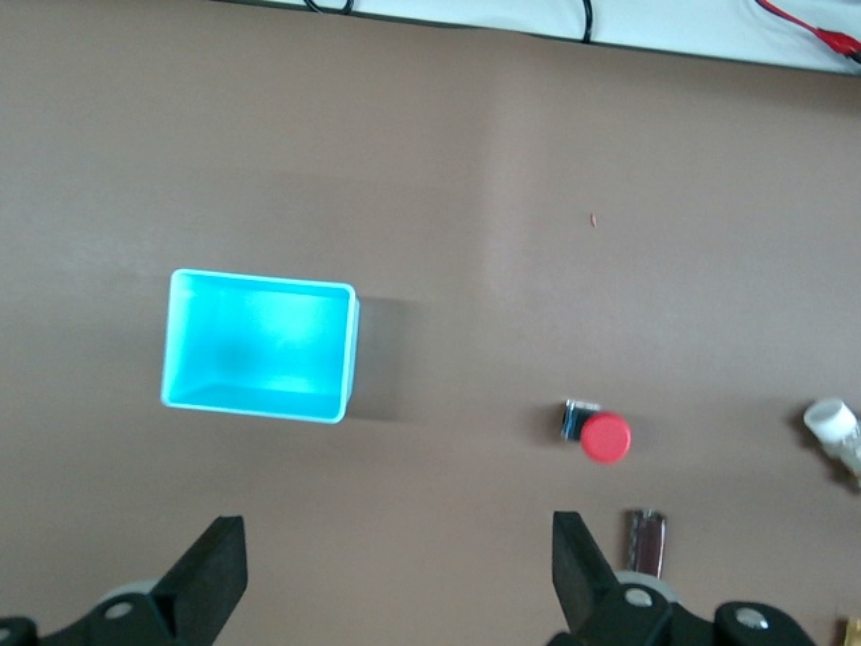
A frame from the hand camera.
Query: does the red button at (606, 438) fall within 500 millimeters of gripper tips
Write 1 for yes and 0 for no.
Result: 1
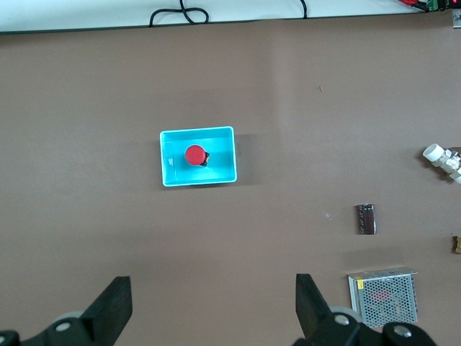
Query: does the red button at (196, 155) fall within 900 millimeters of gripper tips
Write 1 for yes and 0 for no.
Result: 1
